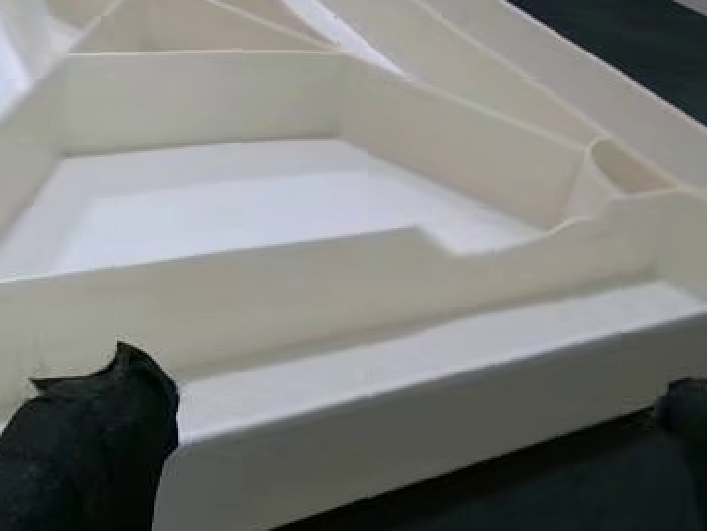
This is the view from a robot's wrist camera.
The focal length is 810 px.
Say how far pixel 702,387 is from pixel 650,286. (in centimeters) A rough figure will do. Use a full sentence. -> The segment joining pixel 702,387 and pixel 650,286 has a length of 14 centimeters.
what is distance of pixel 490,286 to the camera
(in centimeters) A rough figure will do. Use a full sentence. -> Pixel 490,286 appears at a camera distance of 21 centimeters.
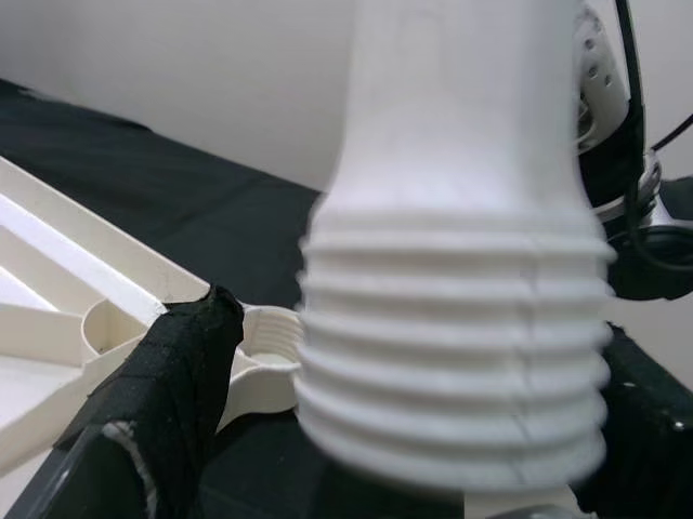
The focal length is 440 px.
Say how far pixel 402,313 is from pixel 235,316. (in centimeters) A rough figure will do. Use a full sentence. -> The segment joining pixel 402,313 and pixel 235,316 has a length of 5 centimeters.
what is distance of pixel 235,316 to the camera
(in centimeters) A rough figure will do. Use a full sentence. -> Pixel 235,316 appears at a camera distance of 10 centimeters.
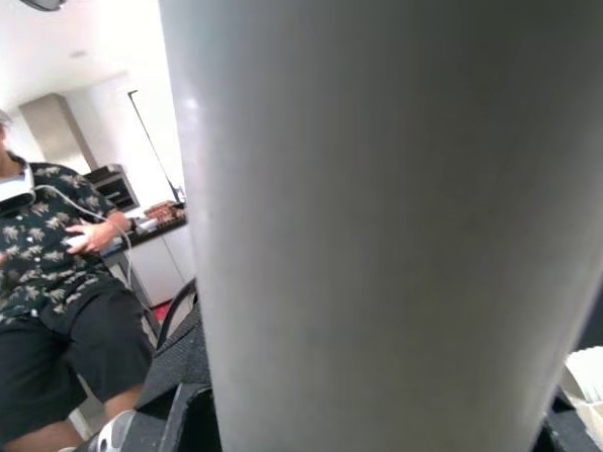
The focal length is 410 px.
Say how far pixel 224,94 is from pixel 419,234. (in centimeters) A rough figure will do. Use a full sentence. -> The segment joining pixel 224,94 and pixel 419,234 has a length of 3 centimeters.
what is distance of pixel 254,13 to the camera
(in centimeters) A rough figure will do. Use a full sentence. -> Pixel 254,13 appears at a camera distance of 4 centimeters.
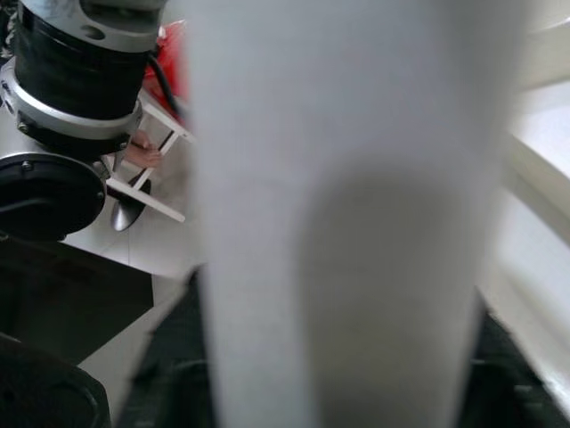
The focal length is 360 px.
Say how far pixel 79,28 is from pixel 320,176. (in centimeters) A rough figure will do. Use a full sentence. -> The segment joining pixel 79,28 and pixel 320,176 has a length of 18 centimeters.
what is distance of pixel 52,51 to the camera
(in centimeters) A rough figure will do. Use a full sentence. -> Pixel 52,51 appears at a camera distance of 18 centimeters.
